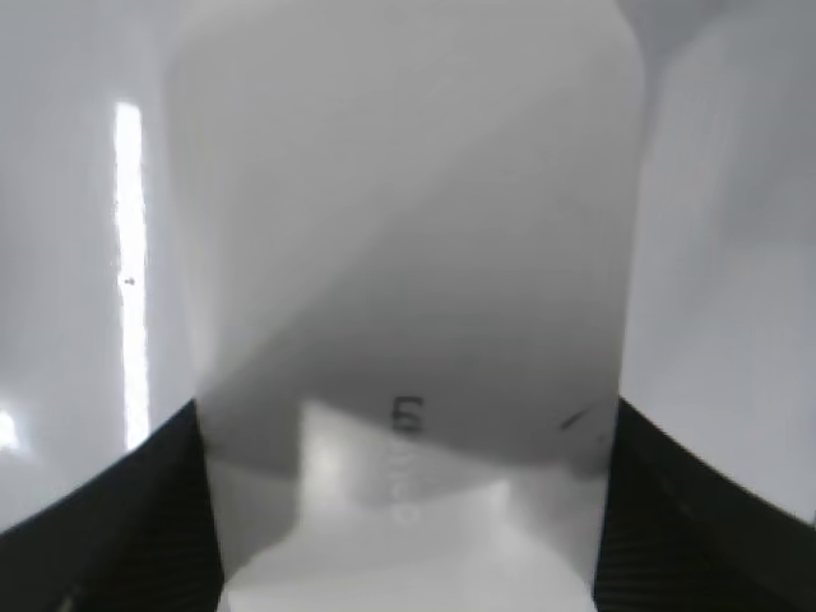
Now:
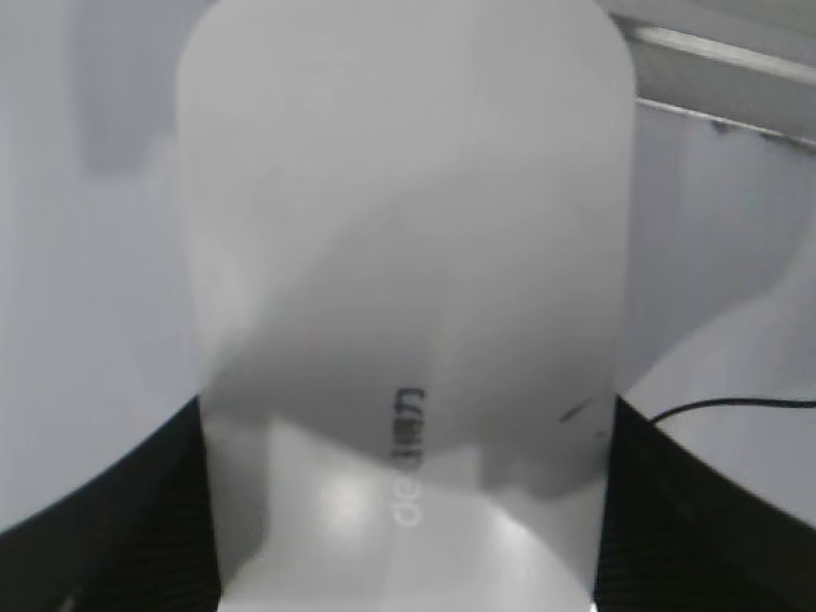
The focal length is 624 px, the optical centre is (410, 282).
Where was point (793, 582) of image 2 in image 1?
on the gripper
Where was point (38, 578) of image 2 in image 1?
on the gripper
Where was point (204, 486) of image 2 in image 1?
on the gripper
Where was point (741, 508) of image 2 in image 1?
on the gripper
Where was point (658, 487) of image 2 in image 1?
on the gripper
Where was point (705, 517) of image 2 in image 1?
on the gripper
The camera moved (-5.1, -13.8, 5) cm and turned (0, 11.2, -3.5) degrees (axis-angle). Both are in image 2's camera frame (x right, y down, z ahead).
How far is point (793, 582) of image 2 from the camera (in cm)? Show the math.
Match in image 1: it moves with the camera, so can't triangulate
Depth ≈ 6.1 cm
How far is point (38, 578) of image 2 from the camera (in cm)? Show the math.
Match in image 1: it moves with the camera, so can't triangulate
Depth ≈ 6.2 cm
